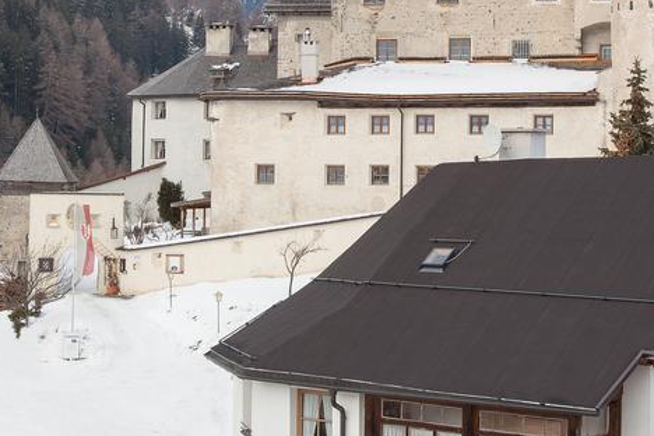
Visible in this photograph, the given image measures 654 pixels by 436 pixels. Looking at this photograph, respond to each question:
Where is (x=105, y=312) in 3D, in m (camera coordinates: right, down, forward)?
(-7.34, 3.11, 46.36)

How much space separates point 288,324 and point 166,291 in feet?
87.2

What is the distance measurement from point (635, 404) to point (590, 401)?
63.5 inches

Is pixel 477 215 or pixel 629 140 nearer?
pixel 477 215

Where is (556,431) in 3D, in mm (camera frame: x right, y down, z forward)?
(3096, 2861, 18819)

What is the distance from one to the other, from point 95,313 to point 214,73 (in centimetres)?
1995

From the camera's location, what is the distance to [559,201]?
869 inches

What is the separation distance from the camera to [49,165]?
198 ft

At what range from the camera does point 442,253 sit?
22.2 metres

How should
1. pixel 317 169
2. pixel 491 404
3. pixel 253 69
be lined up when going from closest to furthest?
pixel 491 404 < pixel 317 169 < pixel 253 69

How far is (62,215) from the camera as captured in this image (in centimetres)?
5504

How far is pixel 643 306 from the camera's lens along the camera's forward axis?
19146mm

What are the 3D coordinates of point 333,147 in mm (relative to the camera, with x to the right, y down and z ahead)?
(237, -2629, 51535)

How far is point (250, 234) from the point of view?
157ft

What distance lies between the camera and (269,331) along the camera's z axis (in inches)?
885

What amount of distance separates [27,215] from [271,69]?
41.7ft

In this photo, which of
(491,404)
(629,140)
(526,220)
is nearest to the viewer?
(491,404)

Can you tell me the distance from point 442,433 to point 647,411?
9.80 ft

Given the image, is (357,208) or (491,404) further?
(357,208)

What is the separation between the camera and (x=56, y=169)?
2376 inches

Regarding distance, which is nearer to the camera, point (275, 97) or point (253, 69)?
point (275, 97)

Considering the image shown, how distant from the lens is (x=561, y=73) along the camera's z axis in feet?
177

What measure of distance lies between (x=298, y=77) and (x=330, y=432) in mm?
37886
